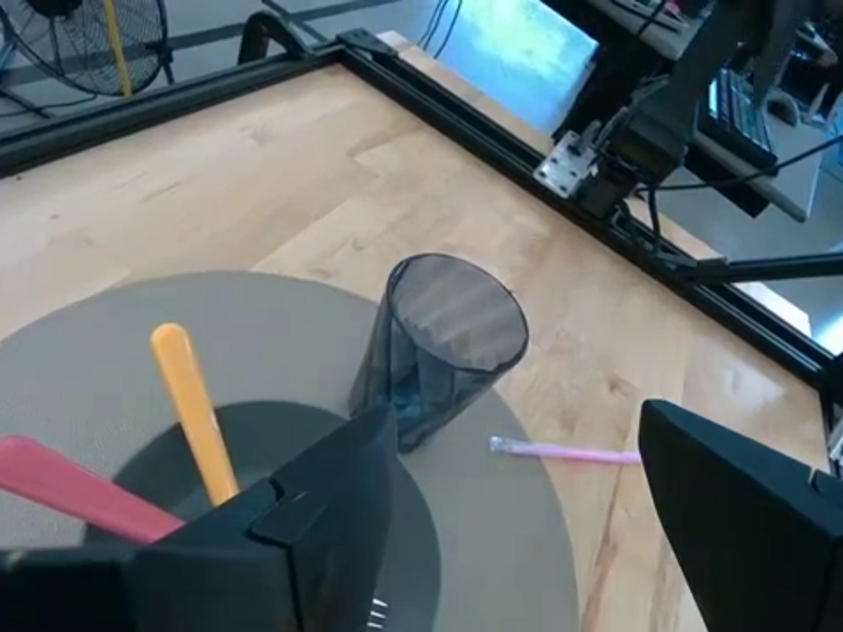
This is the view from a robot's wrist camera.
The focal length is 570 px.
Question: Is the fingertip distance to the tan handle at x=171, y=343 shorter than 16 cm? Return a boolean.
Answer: false

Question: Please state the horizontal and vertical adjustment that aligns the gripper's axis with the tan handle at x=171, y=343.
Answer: left 15.0 cm / down 4.6 cm

